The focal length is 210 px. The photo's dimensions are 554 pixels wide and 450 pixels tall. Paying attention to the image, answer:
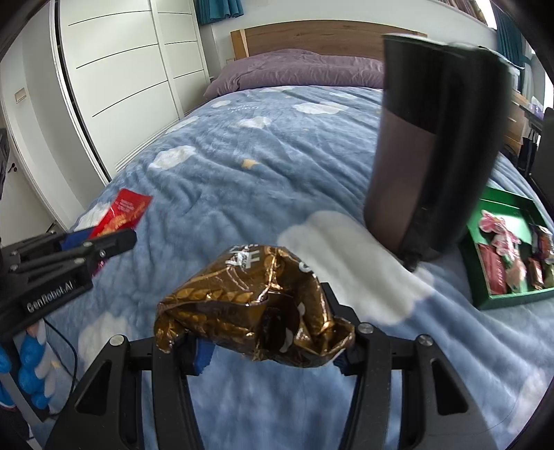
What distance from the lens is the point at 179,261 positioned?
0.850ft

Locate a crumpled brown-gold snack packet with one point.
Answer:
[253,305]

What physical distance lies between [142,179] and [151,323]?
37.2 centimetres

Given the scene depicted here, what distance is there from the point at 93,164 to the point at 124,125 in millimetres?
288

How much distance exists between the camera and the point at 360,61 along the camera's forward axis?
0.83 m

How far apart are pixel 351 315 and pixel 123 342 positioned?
9.6 centimetres

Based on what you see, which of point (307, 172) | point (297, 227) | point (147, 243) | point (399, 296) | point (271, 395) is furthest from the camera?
point (307, 172)

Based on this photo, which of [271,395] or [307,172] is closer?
[271,395]

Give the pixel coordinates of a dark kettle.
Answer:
[426, 149]

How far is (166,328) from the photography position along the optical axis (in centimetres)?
6.3

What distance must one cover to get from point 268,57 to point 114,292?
1518mm

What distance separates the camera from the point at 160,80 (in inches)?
37.91

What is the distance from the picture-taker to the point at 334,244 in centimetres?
23.6

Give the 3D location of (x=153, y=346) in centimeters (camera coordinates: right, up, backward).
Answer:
(-4.3, -4.2, -6.1)

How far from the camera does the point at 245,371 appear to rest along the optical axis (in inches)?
6.45

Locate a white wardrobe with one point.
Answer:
(114, 69)

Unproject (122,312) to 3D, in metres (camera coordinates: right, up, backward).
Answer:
(-0.199, -0.109, -0.220)

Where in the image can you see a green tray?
(509,298)

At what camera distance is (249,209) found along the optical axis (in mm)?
298

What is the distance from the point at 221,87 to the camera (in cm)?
102.1

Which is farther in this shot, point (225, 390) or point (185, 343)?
point (225, 390)
